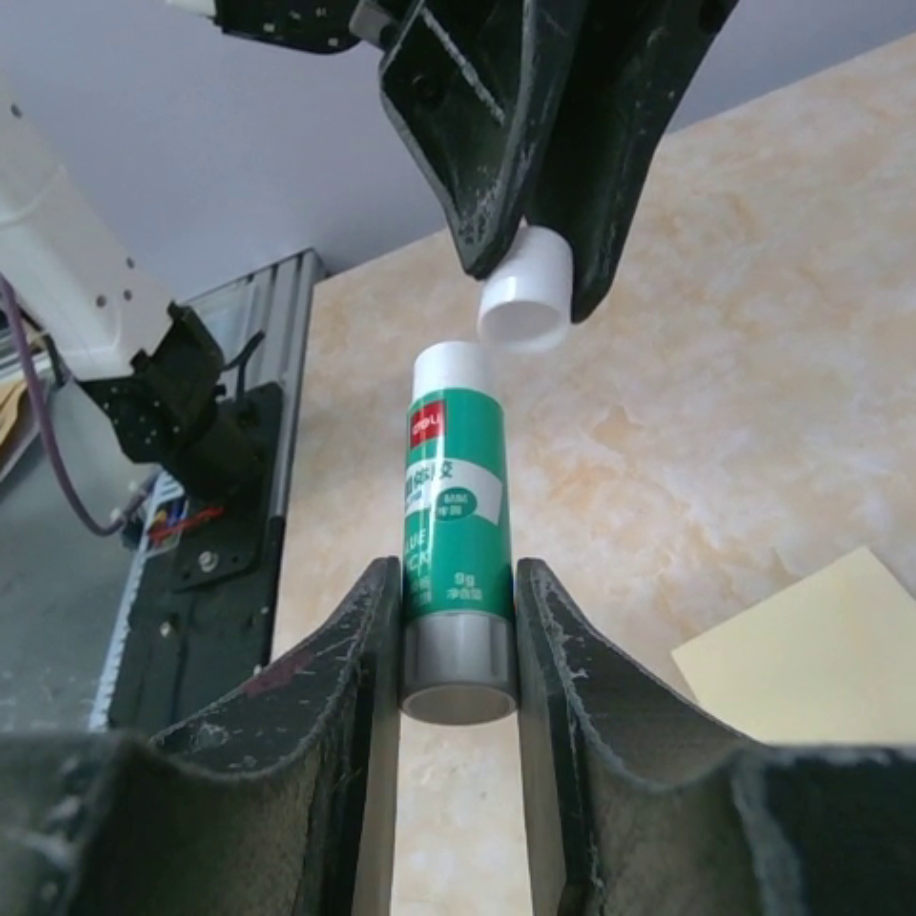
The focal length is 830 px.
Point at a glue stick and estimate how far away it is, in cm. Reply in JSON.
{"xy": [455, 520], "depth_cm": 14.2}
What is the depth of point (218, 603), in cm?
56.3
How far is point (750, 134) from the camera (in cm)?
67.8
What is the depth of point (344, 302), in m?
0.763
